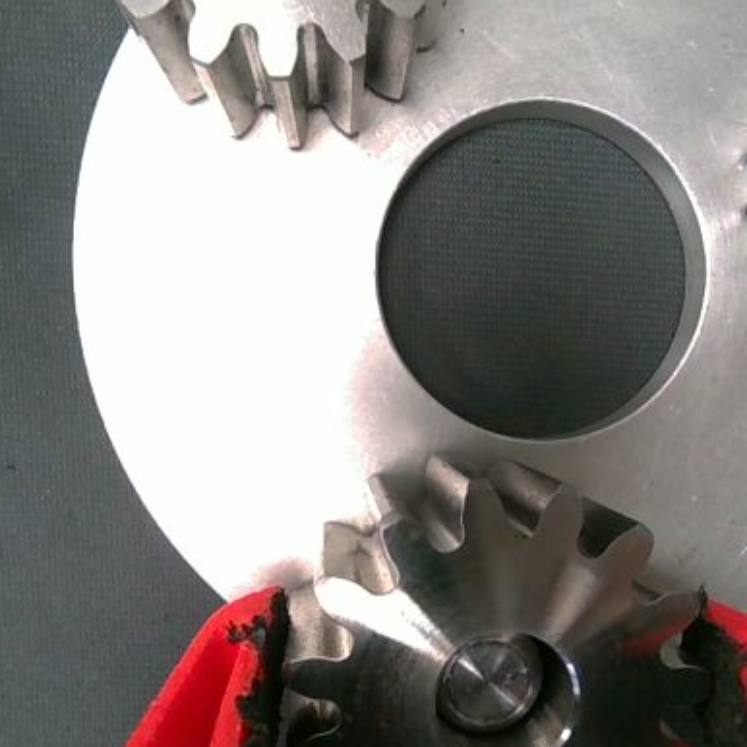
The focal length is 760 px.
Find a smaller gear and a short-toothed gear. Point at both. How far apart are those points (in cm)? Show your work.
Smaller gear: pixel (283, 39), depth ≈ 8.6 cm
Short-toothed gear: pixel (498, 674), depth ≈ 8.5 cm
Gap in the image plane ≈ 7.7 cm
Depth gap = 8.6 − 8.5 = 0.1 cm
Distance = √(gap in the image plane² + depth gap²) = √(7.7² + 0.1²) = 7.7 cm
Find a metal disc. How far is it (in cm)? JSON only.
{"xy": [254, 384], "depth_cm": 11.2}
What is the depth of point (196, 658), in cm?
7.9
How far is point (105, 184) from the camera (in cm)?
10.8
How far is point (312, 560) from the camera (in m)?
0.115
